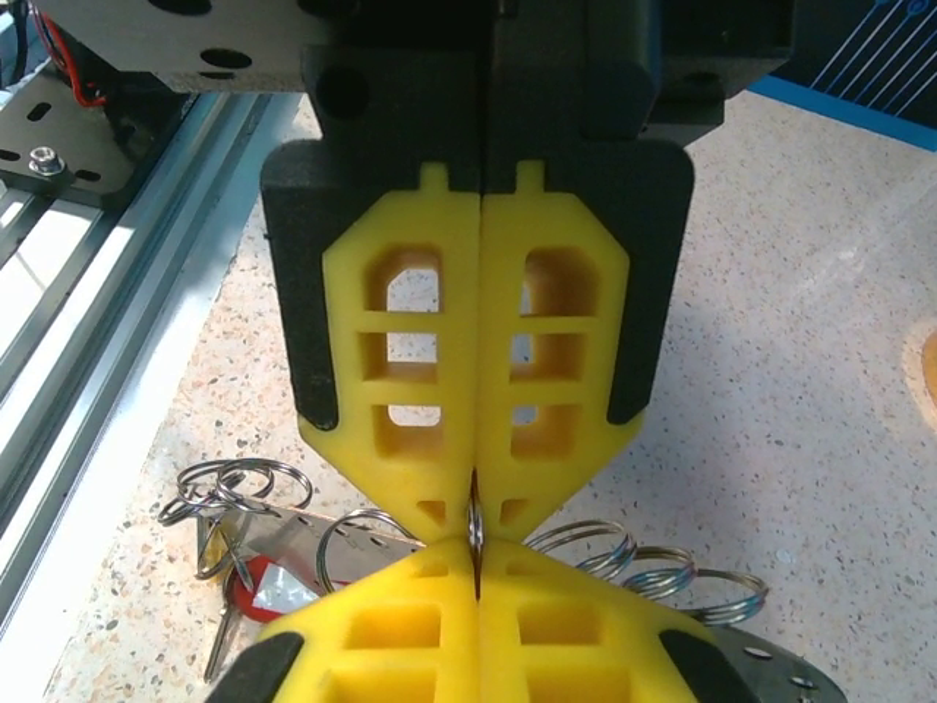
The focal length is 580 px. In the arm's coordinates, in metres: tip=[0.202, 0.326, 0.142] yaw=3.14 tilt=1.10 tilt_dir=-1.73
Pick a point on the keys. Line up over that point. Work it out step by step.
Keys: pixel (264, 586)
Going straight down, the gripper lands at: (366, 672)
Error right in the picture ≈ -0.039 m
Error up in the picture ≈ 0.023 m
Picture right, in the arm's axes = (cos(yaw), sin(yaw)) = (cos(3.14), sin(3.14)) = (-1.000, 0.002)
Picture up, in the arm's axes = (-sin(yaw), cos(yaw)) = (-0.002, -1.000)
Move = error right × picture right + error up × picture up = -0.039 × (-1.000, 0.002) + 0.023 × (-0.002, -1.000) = (0.039, -0.023) m
Goal = tip + move = (0.202, 0.326) + (0.039, -0.023) = (0.241, 0.303) m
Distance to move = √(0.039² + (-0.023)²) = 0.045 m
Already lined up (within 0.02 m)? 0.045 ≥ 0.02, so no
